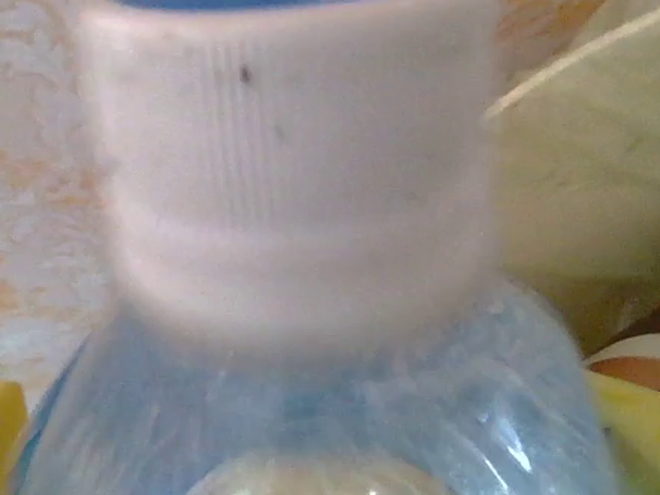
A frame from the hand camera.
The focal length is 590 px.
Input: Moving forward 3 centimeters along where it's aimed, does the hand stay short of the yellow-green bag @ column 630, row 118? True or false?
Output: true
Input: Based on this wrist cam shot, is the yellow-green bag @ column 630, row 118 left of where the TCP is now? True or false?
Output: false
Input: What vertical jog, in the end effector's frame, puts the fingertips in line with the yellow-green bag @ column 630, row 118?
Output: up: 2.1 centimeters
